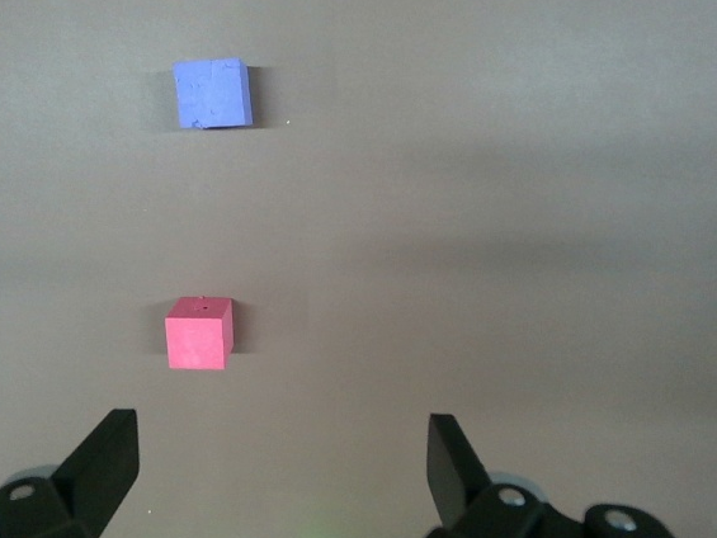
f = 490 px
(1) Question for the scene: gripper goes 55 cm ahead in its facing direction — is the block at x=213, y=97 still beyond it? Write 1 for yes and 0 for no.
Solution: 0
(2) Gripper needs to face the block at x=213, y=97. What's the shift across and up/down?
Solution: 8.3 cm to the left and 18.2 cm up in the gripper frame.
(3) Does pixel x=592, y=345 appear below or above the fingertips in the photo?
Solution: In the photo, pixel x=592, y=345 is above the fingertips.
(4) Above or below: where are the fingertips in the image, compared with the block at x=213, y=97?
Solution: The fingertips appear below the block at x=213, y=97 in the image.
